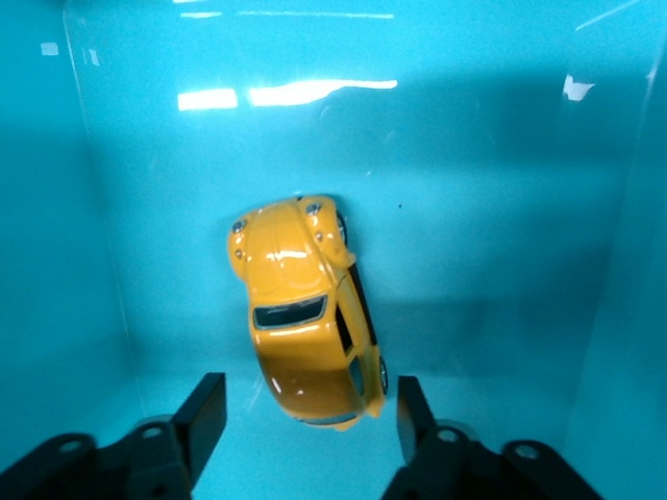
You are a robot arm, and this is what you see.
Q: Does the yellow beetle car fit in 2 centimetres of space side to side?
A: No
Q: How much distance lies between the teal bin at (483, 138) and the yellow beetle car at (311, 327), point to point (centimetres)? No need to be exact. Leave out the unit.
A: 9
Q: How long is the yellow beetle car from one end to the other (centimetres)? No need to be exact. Leave out the unit.
A: 9
Q: Range to the yellow beetle car (centimetres)? No need to be exact. Leave out the unit.
A: 14
Q: How far is the teal bin from where the picture was taken (centimetres)? No need to be exact. Leave out the unit.
A: 14
